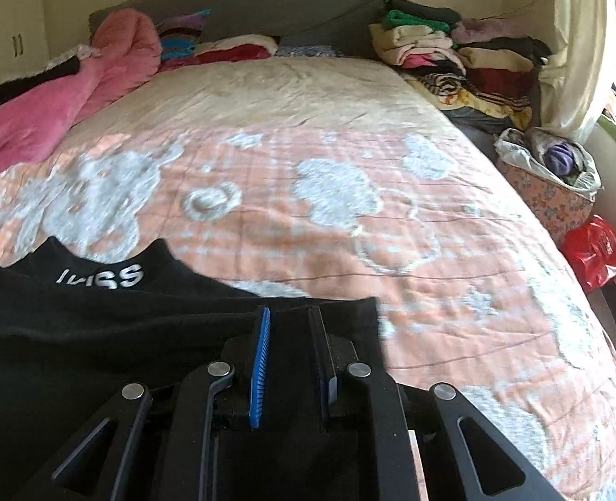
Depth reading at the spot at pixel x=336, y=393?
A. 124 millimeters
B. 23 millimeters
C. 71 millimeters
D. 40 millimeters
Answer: C
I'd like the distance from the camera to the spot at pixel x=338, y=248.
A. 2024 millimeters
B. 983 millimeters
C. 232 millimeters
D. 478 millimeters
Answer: C
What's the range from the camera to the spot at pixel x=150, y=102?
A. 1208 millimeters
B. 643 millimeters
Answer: B
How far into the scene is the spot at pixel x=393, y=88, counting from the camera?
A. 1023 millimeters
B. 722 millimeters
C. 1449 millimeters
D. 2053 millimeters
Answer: B
